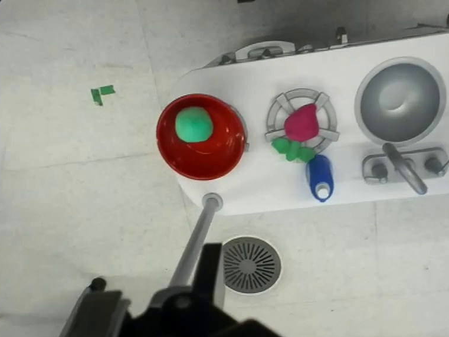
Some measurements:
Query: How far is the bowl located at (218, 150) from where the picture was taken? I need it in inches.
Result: 32in or so.
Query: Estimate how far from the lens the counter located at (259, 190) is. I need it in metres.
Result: Somewhere near 0.87m.
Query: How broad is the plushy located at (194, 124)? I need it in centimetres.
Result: Looks like 7cm.
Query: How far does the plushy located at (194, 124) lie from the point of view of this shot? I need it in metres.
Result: Around 0.75m.
